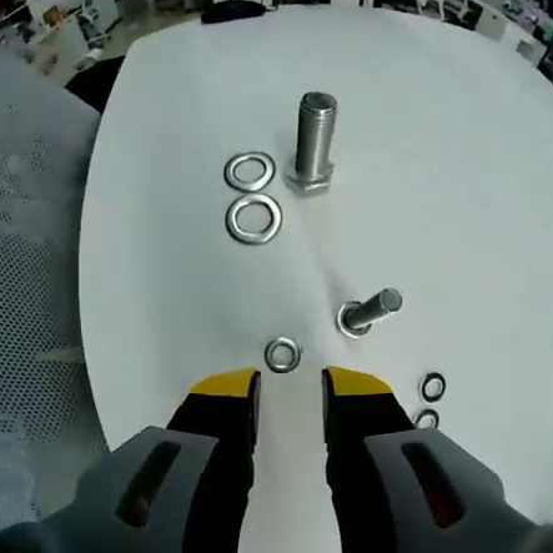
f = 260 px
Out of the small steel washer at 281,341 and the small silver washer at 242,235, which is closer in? small steel washer
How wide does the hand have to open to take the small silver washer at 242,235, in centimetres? 3.4
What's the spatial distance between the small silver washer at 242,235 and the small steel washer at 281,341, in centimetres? 6.6
